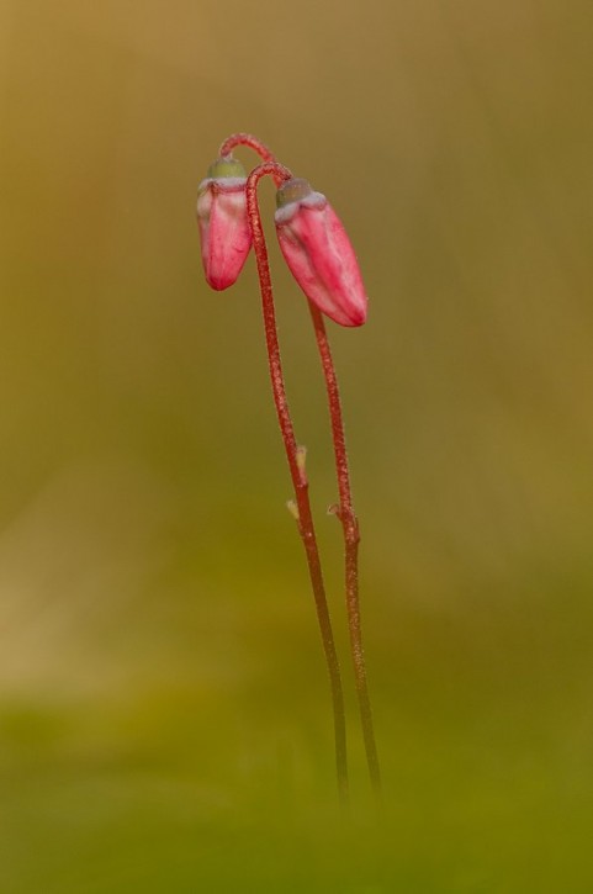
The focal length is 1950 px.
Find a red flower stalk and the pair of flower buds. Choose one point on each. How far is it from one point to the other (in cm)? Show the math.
Red flower stalk: at (342, 306), depth ~ 9.8 cm
Pair of flower buds: at (295, 236), depth ~ 9.7 cm
Offset in the image plane ~ 0.4 cm
Depth offset = 9.8 - 9.7 = 0.1 cm
Distance = sqrt(offset in the image plane**2 + depth offset**2) = sqrt(0.4**2 + 0.1**2) = 0.4 cm
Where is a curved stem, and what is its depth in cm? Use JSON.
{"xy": [297, 471], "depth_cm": 10.1}
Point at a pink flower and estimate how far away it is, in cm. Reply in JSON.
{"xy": [319, 253], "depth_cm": 9.7}
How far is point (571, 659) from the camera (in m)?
0.131
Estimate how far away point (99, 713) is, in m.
0.133
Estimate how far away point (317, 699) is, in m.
0.132
